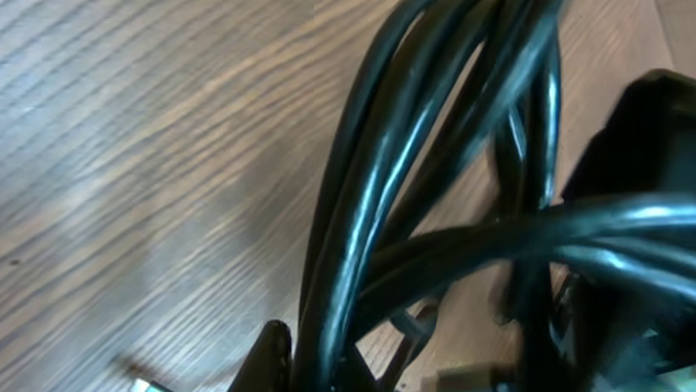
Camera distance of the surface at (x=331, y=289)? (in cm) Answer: ~7.7 cm.
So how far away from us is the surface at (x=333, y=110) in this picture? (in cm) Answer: ~31.5 cm.
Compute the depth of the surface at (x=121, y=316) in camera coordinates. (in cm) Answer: ~23.2 cm.
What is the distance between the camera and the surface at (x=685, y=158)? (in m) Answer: ~0.128 m.
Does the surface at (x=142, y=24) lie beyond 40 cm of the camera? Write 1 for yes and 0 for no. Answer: 0
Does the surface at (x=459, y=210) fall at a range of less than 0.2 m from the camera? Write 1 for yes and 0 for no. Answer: 0
